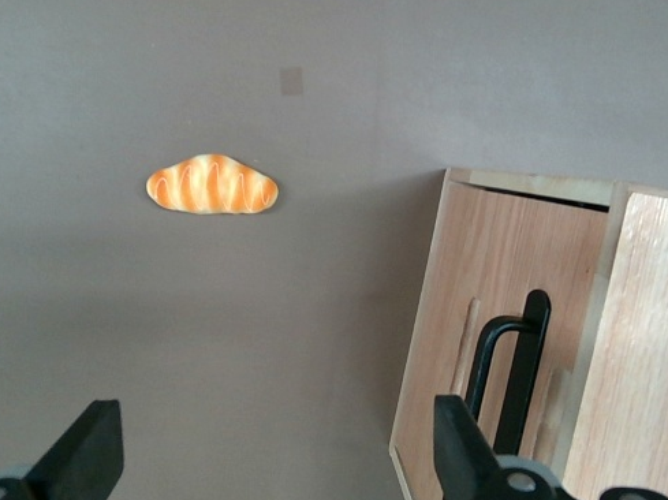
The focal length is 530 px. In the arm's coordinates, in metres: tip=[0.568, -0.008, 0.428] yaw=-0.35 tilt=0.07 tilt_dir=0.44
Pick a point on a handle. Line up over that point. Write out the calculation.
Handle: pixel (530, 325)
Spot straight below the gripper: (283, 213)
Offset right in the image ~ 0.157 m
Offset up in the image ~ -0.043 m
Image right, in the arm's axes = (cos(yaw), sin(yaw)) = (cos(-0.35), sin(-0.35)) = (0.939, -0.343)
Image up, in the arm's axes = (-sin(yaw), cos(yaw)) = (0.343, 0.939)
Move = offset right * image right + offset up * image up = 0.157 * (0.939, -0.343) + (-0.043) * (0.343, 0.939) = (0.133, -0.094) m
Goal = tip + move = (0.568, -0.008) + (0.133, -0.094) = (0.701, -0.102) m
Distance to move = sqrt(0.133**2 + (-0.094)**2) = 0.163 m
Lined up to begin with (within 0.02 m)? 0.163 >= 0.02, so no
